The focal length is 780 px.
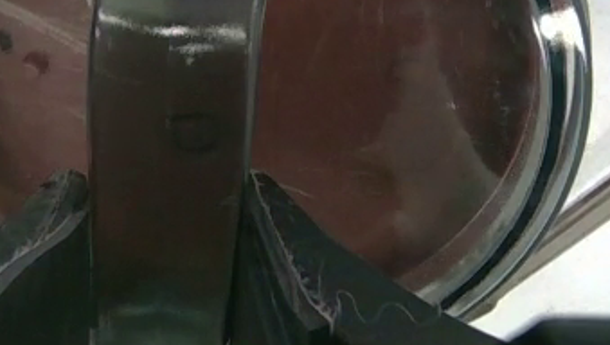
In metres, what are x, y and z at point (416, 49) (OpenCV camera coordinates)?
(0.019, -0.022, 0.142)

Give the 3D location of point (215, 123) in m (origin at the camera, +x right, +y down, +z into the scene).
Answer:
(-0.013, -0.007, 0.110)

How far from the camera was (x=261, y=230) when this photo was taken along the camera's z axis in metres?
0.107

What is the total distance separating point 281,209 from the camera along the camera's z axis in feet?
0.380

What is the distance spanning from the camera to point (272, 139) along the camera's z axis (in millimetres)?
151

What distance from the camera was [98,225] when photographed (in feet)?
0.375

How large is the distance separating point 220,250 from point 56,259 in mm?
28

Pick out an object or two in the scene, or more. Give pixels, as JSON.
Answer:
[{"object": "clear round lid", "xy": [423, 9]}]

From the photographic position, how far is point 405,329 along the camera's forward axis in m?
0.077

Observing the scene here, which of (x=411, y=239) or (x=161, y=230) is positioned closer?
(x=161, y=230)

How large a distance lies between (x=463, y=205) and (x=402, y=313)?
8.2 centimetres

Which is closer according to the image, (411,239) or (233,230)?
(233,230)

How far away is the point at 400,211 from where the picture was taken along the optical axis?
0.532ft

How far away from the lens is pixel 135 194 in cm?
11.3

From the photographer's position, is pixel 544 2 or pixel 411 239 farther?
pixel 411 239

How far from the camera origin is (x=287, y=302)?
8.4 cm

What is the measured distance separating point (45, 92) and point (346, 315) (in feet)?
0.309
